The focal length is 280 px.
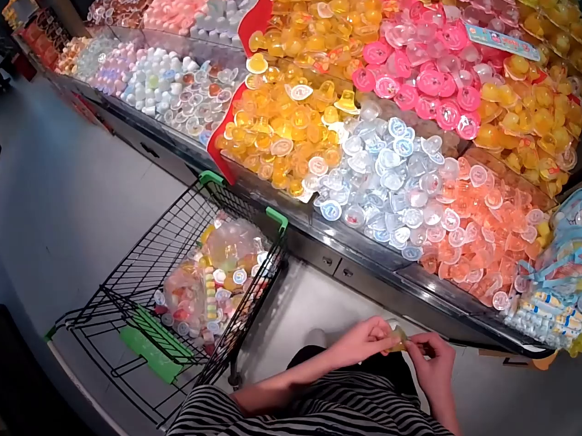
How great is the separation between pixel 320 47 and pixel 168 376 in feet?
3.54

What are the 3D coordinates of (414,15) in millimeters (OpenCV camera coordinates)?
(296, -489, 501)

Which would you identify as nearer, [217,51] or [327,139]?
[327,139]

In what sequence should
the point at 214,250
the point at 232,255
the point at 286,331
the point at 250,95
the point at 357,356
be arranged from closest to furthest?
the point at 357,356, the point at 250,95, the point at 232,255, the point at 214,250, the point at 286,331

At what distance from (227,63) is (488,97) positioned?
0.78m

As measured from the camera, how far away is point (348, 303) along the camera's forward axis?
1.42 meters

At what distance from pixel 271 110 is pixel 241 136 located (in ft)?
0.33

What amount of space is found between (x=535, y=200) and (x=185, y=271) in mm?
1195

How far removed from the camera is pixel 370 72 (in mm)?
550

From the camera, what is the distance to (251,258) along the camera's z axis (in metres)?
1.07

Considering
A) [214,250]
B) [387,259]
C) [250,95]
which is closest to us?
[250,95]

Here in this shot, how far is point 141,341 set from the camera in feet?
2.68

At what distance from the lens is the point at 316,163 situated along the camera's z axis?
0.67 m

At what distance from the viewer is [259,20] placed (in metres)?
0.61

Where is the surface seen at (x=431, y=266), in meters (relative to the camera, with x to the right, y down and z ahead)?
(0.330, 0.117, 0.602)

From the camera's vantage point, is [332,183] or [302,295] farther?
[302,295]

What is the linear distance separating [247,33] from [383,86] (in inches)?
14.49

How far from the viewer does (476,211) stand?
22.43 inches

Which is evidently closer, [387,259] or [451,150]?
[451,150]

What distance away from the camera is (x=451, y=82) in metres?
0.50

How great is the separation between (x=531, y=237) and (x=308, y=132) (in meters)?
0.63

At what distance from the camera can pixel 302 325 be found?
1435 millimetres

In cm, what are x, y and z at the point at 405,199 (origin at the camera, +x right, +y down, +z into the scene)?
(26.2, -4.2, 61.2)
